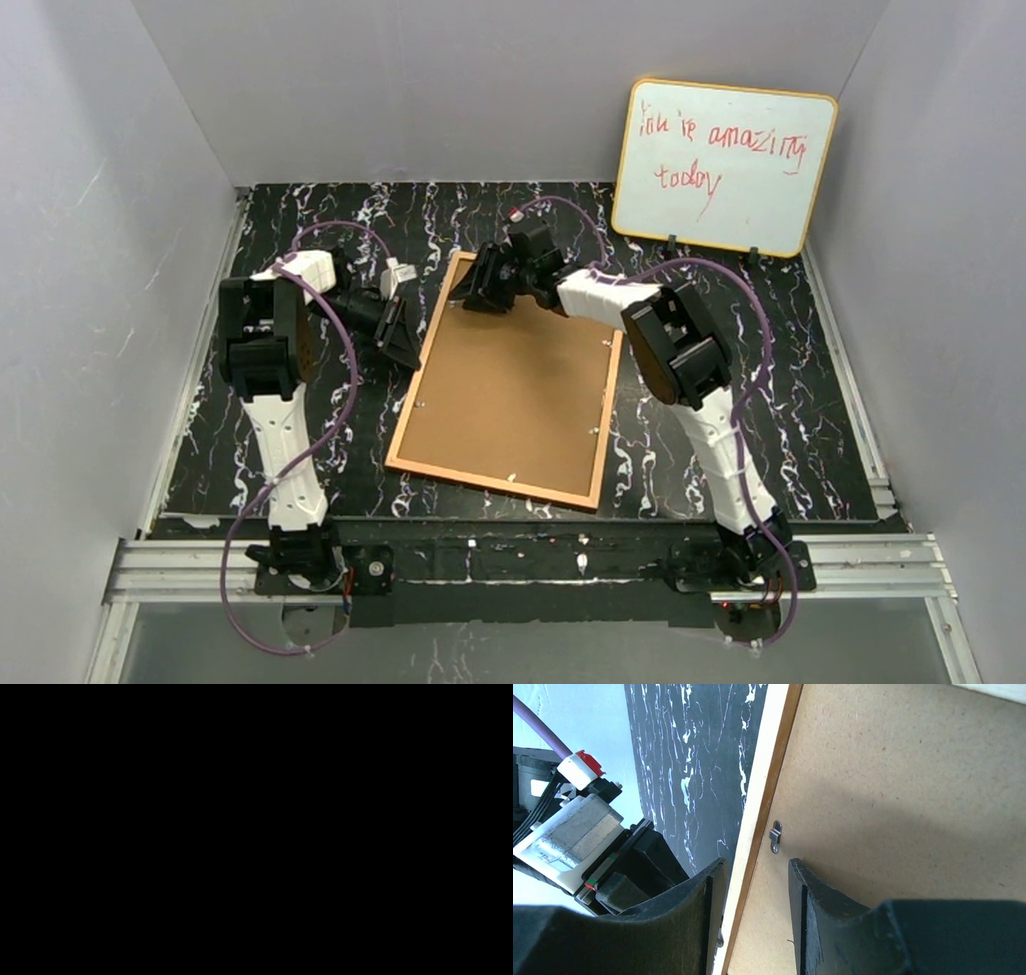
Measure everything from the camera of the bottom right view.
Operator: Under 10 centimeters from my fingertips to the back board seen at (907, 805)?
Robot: yes
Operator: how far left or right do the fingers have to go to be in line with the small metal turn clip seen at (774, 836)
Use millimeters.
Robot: Roughly 11 millimeters to the right.
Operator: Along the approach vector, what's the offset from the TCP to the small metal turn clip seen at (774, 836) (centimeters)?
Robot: Something like 2.2 centimeters.
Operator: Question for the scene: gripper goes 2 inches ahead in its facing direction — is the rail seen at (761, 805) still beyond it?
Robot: no
